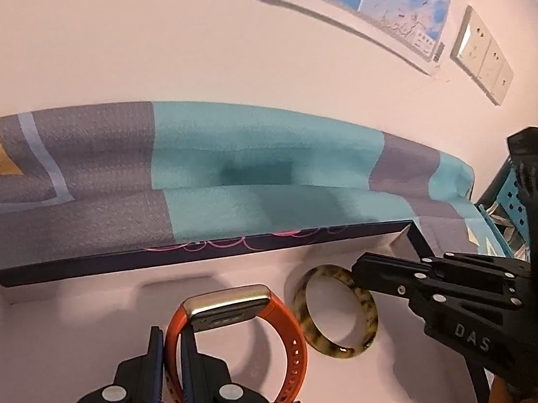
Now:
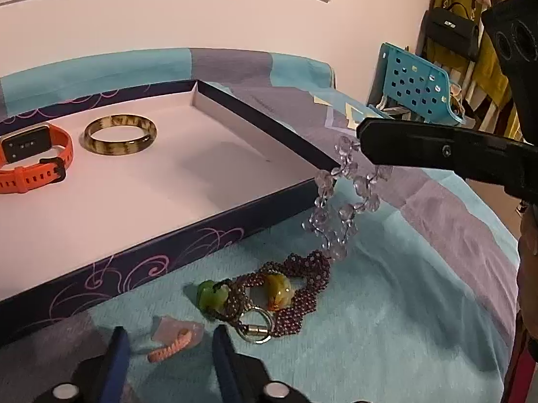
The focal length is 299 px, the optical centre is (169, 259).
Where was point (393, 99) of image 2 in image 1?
[503, 209]
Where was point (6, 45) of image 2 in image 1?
[173, 52]
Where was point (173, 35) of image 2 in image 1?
[373, 111]
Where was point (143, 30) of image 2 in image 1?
[349, 95]
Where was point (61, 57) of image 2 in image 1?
[246, 99]
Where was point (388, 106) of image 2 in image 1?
[496, 213]
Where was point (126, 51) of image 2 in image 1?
[323, 116]
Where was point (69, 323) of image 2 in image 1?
out of view
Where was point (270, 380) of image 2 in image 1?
on the gripper
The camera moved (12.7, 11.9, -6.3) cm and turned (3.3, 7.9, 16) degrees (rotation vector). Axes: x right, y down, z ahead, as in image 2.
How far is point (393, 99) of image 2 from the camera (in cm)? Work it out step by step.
Same point in image 1: (503, 209)
Lens distortion: too large to triangulate
Estimated depth: about 59.8 cm
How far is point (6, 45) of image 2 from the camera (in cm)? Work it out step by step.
Same point in image 1: (173, 52)
Lens distortion: too large to triangulate
Estimated depth: about 23.5 cm
